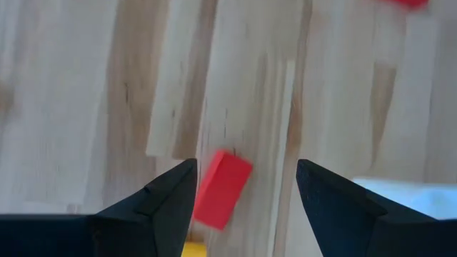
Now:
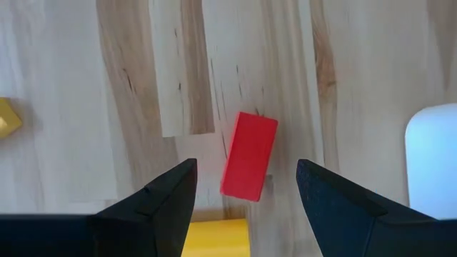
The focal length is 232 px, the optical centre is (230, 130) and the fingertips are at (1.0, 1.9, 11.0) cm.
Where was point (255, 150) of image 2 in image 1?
[230, 187]
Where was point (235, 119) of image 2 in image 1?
[217, 155]
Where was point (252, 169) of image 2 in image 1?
[224, 201]
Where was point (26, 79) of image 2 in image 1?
[16, 66]
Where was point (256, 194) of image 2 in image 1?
[223, 223]
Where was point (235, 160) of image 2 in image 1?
[211, 190]
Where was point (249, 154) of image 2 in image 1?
[224, 189]
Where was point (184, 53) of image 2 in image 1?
[185, 86]
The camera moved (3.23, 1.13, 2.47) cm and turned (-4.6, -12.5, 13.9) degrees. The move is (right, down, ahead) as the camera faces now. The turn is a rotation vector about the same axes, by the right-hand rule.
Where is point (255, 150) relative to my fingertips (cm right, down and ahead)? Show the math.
Same point in image 1: (230, 187)
Lens distortion: small
Corrected for the turn = (230, 187) rotated by (4.6, 12.5, -13.9) degrees = (292, 161)
Disparity in x = 292 - 255 = 37 px
Pixels from centre = 292 - 230 = 62 px
Depth = (focal length * move right - pixels from centre * move ahead) / disparity = (232 * 3.23 - 62 * 2.47) / 37 = (749.36 - 153.14) / 37 = 596.22 / 37 = 16.1 cm
Right of the camera = (x - centre x) * depth / focal length = (255 - 230) * 16.1 / 232 = 1.7 cm
Down from the camera = (y - centre y) * depth / focal length = (150 - 130) * 16.1 / 232 = 1.4 cm
From the fingertips = (right, down, depth) - fingertips = (1.7, 1.4, 16.1) - (1.0, 1.9, 11.0) = (0.7, -0.5, 5.1) cm
Is that point where the fingertips would close? no
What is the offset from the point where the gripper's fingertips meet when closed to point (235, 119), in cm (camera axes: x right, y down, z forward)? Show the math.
Same point in image 1: (217, 155)
Lens distortion: small
Corrected for the turn = (217, 155) rotated by (4.6, 12.5, -13.9) degrees = (272, 133)
Disparity in x = 272 - 235 = 37 px
Pixels from centre = 272 - 230 = 42 px
Depth = (focal length * move right - pixels from centre * move ahead) / disparity = (232 * 3.23 - 42 * 2.47) / 37 = (749.36 - 103.74) / 37 = 645.62 / 37 = 17.4 cm
Right of the camera = (x - centre x) * depth / focal length = (235 - 230) * 17.4 / 232 = 0.4 cm
Down from the camera = (y - centre y) * depth / focal length = (119 - 130) * 17.4 / 232 = -0.8 cm
From the fingertips = (right, down, depth) - fingertips = (0.4, -0.8, 17.4) - (1.0, 1.9, 11.0) = (-0.6, -2.7, 6.4) cm
Is that point where the fingertips would close? no
